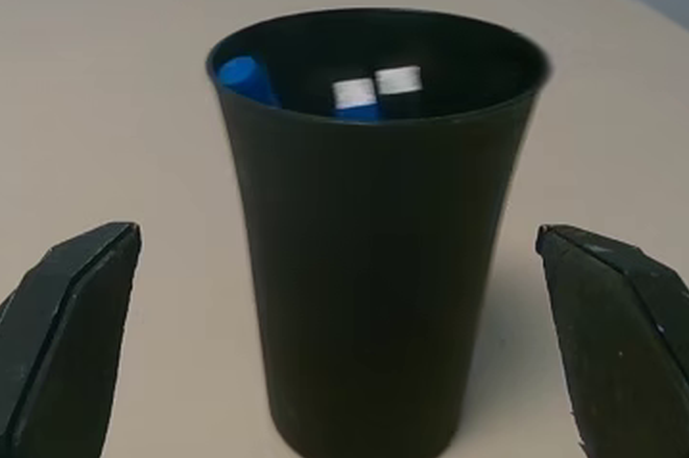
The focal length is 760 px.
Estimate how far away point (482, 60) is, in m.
0.203
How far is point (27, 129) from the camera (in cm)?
42.5
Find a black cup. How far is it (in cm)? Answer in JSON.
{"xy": [379, 234], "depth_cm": 16.8}
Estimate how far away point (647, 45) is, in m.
0.519
